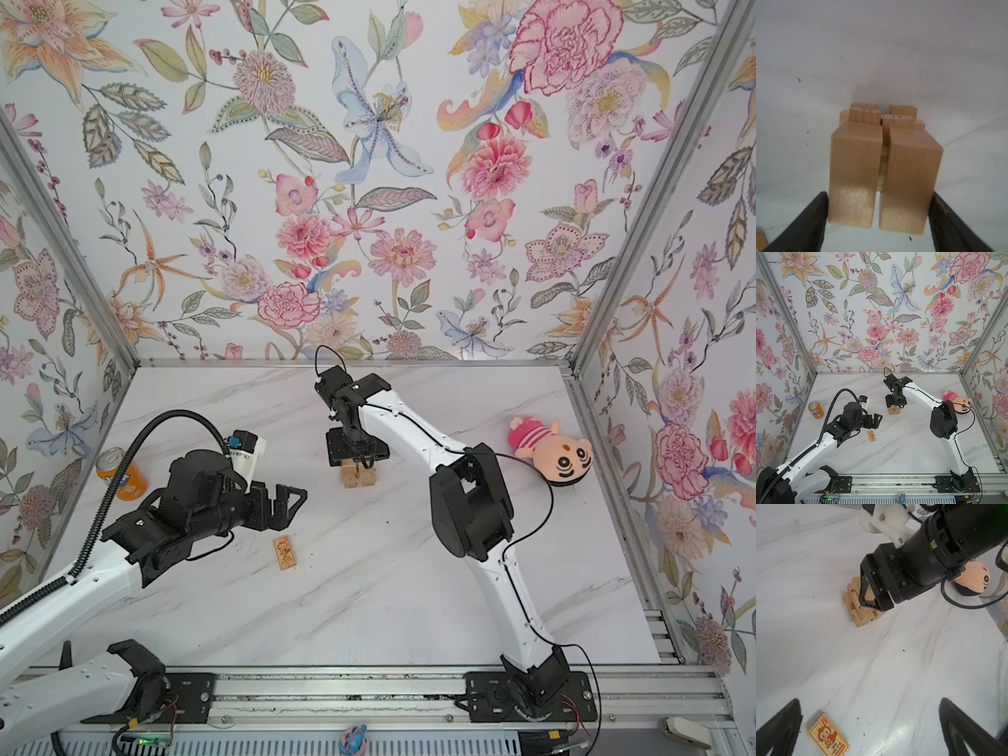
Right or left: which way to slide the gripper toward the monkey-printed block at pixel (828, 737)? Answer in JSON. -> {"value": "left"}
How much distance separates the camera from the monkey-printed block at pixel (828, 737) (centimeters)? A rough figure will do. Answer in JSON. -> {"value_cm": 20}
